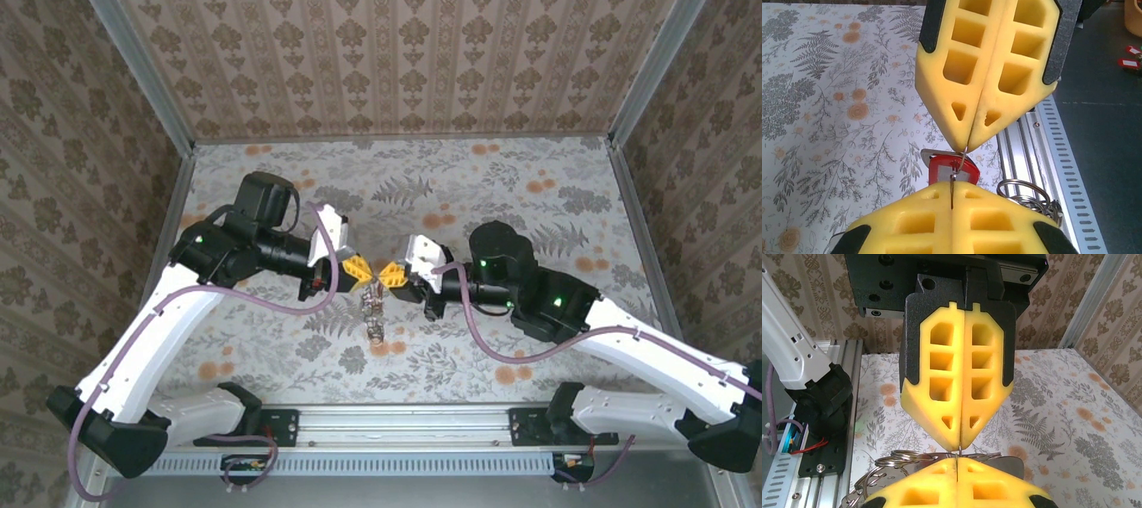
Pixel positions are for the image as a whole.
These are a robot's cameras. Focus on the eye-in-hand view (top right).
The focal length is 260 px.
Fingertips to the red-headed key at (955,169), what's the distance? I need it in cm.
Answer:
roughly 1.0 cm
